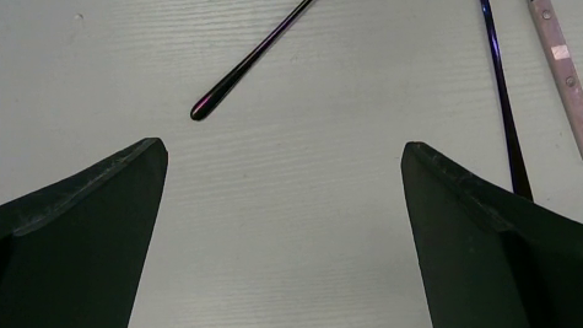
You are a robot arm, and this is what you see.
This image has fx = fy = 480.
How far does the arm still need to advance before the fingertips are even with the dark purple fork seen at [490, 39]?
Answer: 149 millimetres
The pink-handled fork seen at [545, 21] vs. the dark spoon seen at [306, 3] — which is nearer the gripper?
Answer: the dark spoon
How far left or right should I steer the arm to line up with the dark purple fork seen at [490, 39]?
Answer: 130 millimetres right
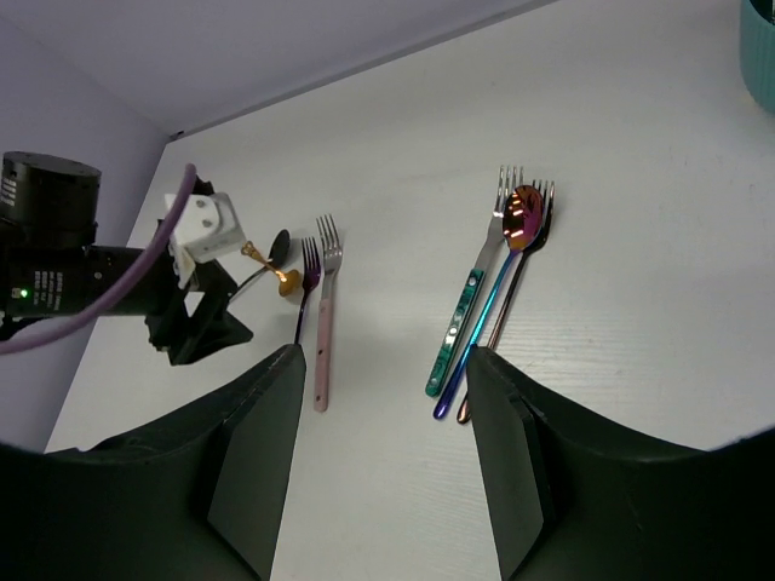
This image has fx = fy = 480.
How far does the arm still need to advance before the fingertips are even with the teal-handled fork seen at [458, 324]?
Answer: 160 millimetres
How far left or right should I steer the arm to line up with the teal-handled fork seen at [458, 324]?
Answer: 62 millimetres right
